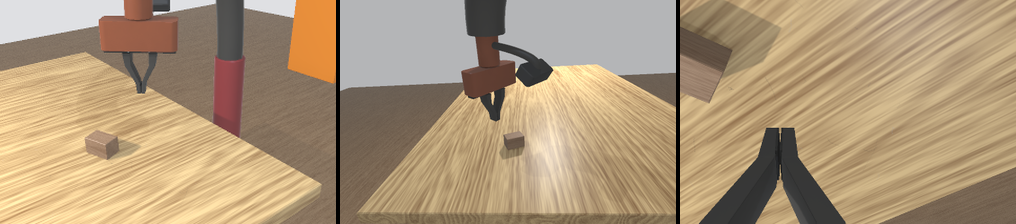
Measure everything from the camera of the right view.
Operator: my fingertips and the block, less than 10 inches apart?
Robot: yes
